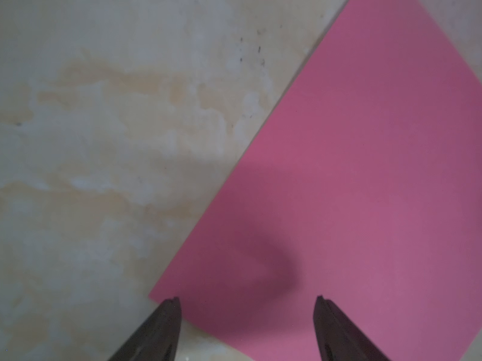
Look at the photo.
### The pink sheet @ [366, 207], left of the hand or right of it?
Right

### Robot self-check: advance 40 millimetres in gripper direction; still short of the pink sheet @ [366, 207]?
No

